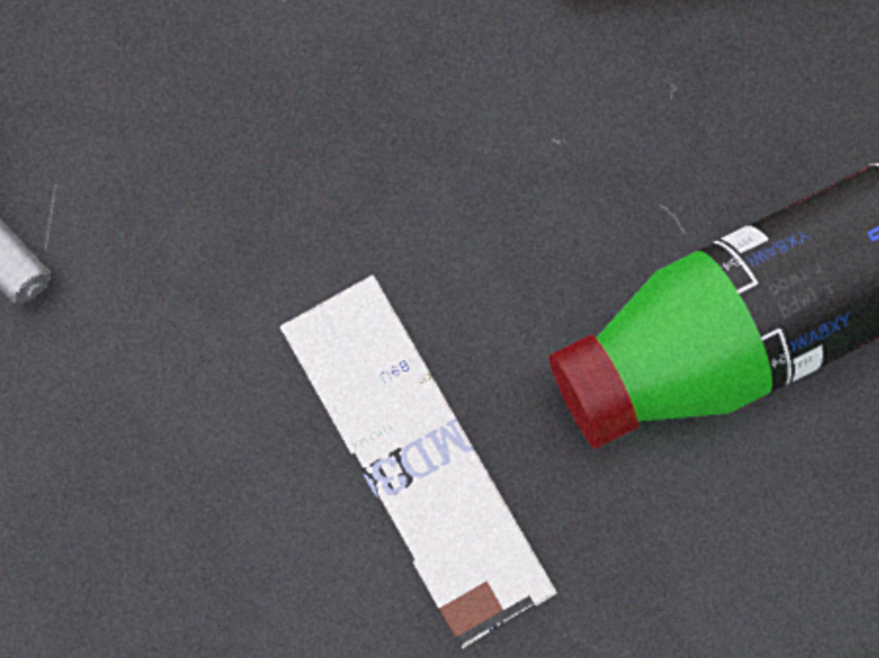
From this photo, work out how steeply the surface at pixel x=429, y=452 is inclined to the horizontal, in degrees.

0

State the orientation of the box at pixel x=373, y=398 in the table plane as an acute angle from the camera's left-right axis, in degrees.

60

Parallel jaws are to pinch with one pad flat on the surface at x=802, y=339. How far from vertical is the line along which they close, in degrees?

41

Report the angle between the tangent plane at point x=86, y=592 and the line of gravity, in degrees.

90

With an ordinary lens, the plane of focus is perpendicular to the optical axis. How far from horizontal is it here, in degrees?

12

